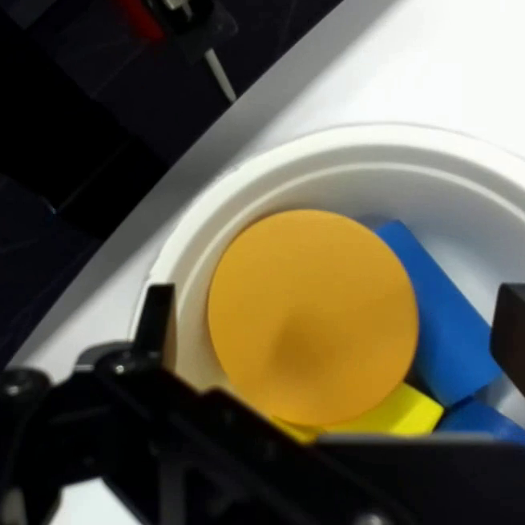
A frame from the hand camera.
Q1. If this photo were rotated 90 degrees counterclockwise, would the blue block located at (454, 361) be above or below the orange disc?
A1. above

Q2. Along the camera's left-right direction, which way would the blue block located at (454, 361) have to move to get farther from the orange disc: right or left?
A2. right

